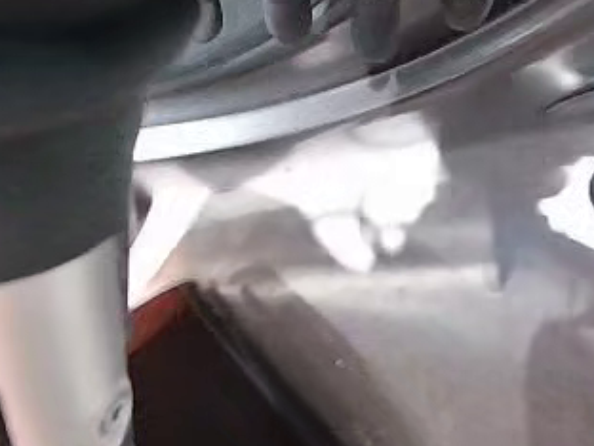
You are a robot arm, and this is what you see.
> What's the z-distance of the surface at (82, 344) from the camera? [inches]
3.2 in
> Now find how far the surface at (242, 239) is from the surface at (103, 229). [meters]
0.689 m
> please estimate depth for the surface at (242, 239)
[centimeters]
76.4 cm
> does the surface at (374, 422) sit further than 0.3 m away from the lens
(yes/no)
yes
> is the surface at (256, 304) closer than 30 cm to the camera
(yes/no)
no
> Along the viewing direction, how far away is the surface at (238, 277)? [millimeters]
765 mm
